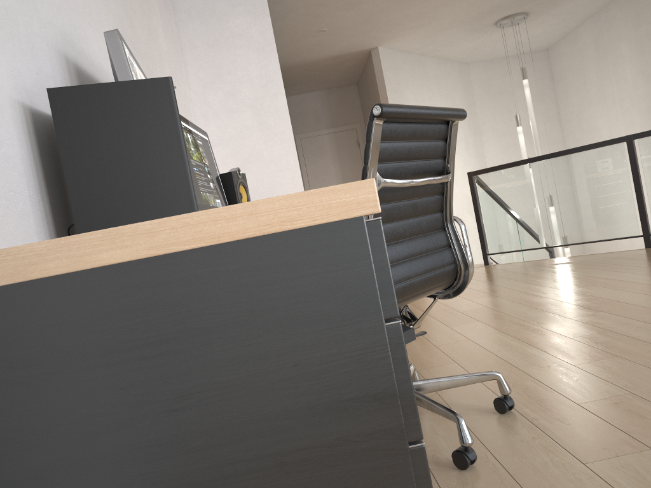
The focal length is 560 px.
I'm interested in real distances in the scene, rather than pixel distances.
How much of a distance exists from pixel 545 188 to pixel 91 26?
4.69 meters

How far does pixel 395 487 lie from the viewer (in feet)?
2.20

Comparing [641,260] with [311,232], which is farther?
[641,260]

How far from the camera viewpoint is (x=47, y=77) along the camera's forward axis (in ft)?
4.25

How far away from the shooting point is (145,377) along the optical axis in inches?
25.8

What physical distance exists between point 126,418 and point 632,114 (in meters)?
7.40

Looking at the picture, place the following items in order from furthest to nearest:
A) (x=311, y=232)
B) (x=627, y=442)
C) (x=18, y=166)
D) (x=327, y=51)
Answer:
(x=327, y=51), (x=627, y=442), (x=18, y=166), (x=311, y=232)

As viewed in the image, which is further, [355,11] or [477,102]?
[477,102]

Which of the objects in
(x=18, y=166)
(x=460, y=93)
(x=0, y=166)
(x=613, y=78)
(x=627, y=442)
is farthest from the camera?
(x=460, y=93)

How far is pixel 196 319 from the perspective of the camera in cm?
66

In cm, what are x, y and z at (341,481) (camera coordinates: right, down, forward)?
(2, 28, 67)

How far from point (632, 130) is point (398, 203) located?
6.30 metres

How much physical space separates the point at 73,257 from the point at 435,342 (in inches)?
101

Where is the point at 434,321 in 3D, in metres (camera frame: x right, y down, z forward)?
(0.69, 0.49, 3.55)

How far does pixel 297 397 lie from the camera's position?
0.66 m

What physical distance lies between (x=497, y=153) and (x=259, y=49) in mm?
5608

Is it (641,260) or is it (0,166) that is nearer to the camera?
(0,166)

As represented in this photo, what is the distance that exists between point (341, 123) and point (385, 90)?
1635 millimetres

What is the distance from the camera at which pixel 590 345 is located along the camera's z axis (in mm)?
2399

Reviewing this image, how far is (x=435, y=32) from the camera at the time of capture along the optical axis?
6549mm

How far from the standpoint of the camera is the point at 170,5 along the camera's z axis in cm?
350

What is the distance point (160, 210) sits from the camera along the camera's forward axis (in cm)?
116

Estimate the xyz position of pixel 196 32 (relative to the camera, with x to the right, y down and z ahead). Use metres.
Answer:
(-0.83, -1.36, 3.61)
